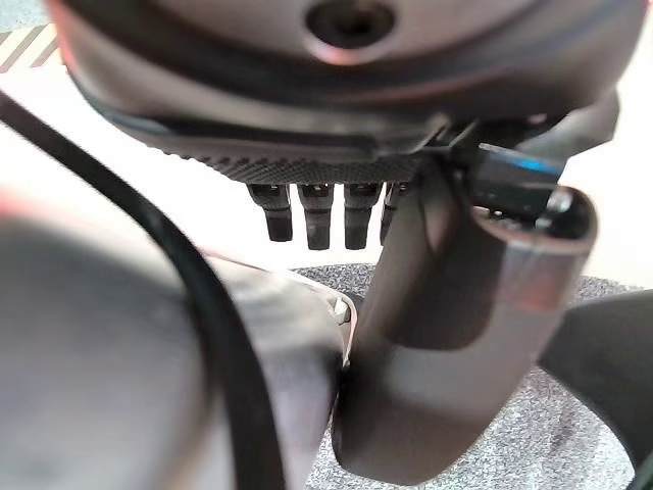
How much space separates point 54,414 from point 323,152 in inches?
2.49

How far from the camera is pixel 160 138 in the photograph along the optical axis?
0.059 meters

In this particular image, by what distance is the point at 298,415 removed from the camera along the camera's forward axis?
87 millimetres

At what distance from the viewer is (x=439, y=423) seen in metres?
0.080

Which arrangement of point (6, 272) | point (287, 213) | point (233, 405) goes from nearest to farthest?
point (6, 272)
point (233, 405)
point (287, 213)

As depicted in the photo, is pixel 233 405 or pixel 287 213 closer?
pixel 233 405

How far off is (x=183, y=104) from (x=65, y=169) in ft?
0.145

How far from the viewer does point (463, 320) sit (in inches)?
2.48

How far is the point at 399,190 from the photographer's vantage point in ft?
0.406

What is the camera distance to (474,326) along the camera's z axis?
0.063 m

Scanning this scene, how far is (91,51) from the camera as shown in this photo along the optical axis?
1.76 inches

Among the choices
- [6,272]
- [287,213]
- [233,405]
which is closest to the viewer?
[6,272]

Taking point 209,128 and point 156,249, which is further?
point 156,249

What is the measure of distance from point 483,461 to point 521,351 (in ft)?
1.925

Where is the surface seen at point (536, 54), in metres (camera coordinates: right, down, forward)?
(0.028, -0.029, 0.043)

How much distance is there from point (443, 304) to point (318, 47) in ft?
0.165

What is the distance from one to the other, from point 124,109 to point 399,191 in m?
0.094

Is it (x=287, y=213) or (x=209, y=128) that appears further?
(x=287, y=213)

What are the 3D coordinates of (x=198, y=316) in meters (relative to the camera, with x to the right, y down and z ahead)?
(-0.039, 0.016, 0.083)

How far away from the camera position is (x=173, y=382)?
6.2 centimetres

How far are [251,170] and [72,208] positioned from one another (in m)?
0.039

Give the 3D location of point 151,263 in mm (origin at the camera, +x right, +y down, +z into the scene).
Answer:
(-47, 2, 76)

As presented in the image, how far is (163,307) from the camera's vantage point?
0.072 meters
